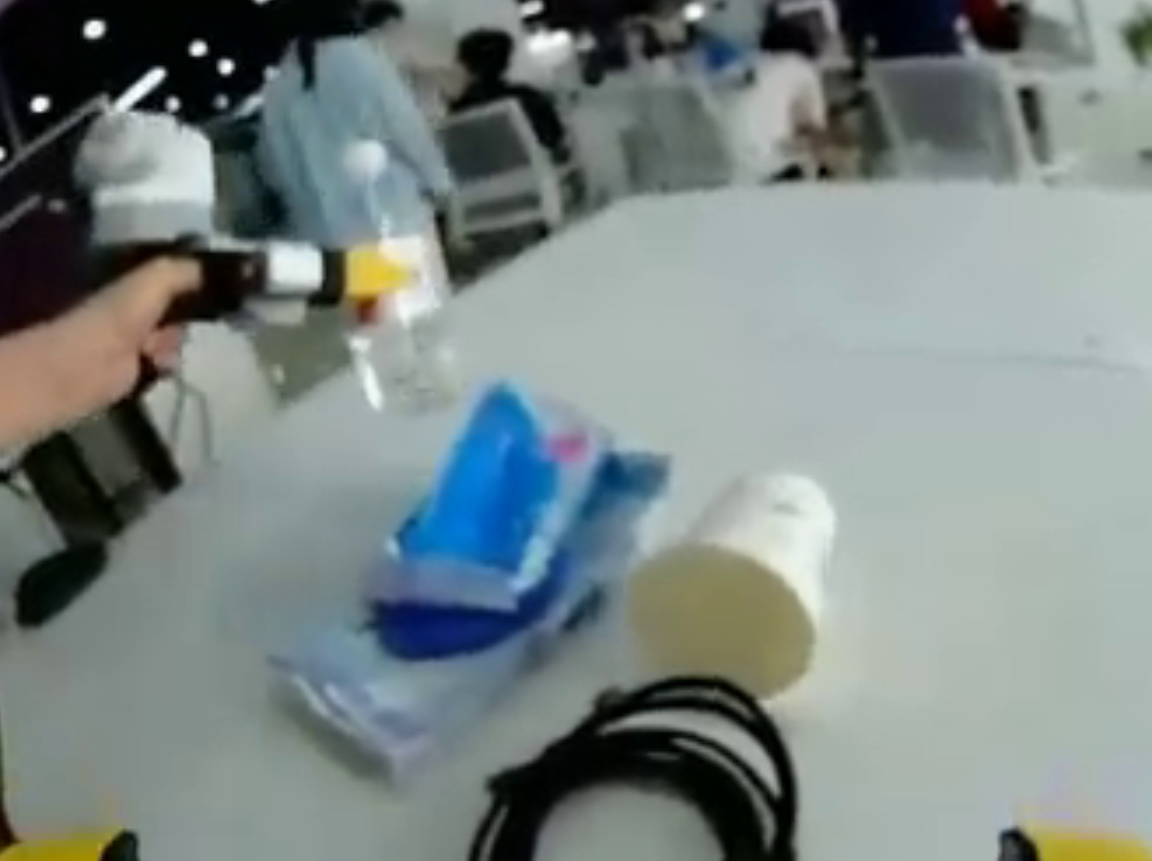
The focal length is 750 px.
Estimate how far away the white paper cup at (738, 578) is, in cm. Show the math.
True span ≈ 6.3 cm
Edges: (641, 562), (821, 593)
Span in pixels = √((821 - 641)² + (593 - 562)²) = 183 px
Depth = focal length × true span / span in pixels = 750 × 6.3 / 183 = 25.8 cm
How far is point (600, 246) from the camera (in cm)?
91.7
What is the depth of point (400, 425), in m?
0.59
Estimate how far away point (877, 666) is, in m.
0.27
